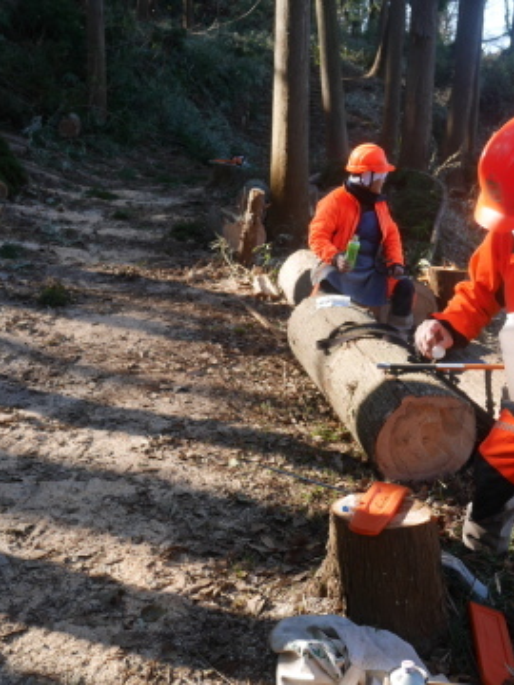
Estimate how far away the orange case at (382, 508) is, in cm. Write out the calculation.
Endpoints: (390, 482), (363, 535)
Real size ≈ 24.3 cm
Size in pixels = √((390 − 363)² + (535 − 482)²) = 59 px
Focal length ≈ 730 px
Distance = focal length × real size / size in pixels = 730 × 24.3 / 59 = 300.7 cm
